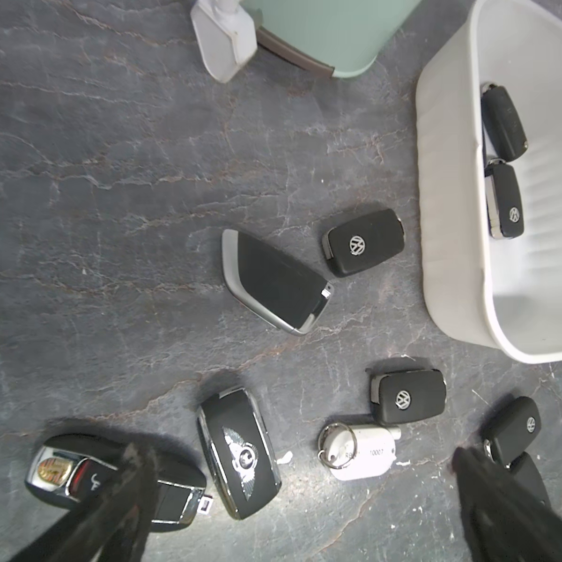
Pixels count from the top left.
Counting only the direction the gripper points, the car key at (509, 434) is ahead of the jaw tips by 12.3cm.
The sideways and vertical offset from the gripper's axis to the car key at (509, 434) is 17.6cm to the right and 14.1cm down.
